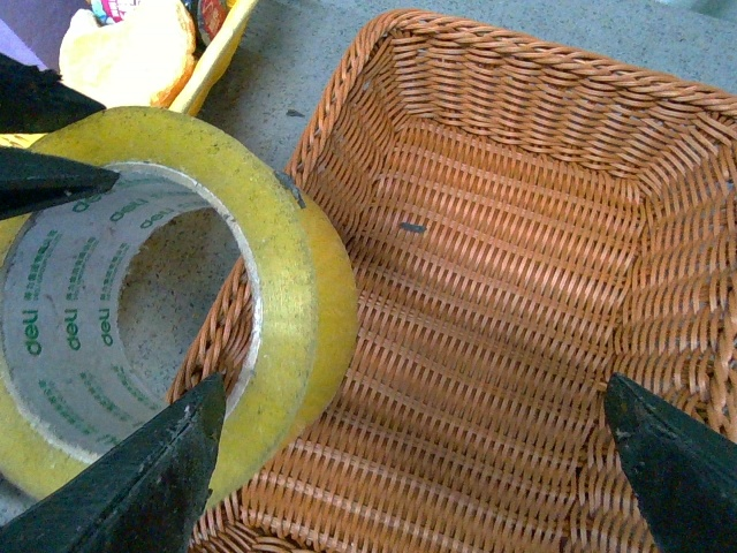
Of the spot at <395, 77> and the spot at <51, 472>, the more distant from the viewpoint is the spot at <395, 77>.
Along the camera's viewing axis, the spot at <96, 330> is 161 mm out.
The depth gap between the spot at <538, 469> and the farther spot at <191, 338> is 40 mm.
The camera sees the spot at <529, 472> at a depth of 243 mm.
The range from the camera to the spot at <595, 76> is 259 mm.
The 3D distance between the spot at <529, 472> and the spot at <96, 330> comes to 217 mm.
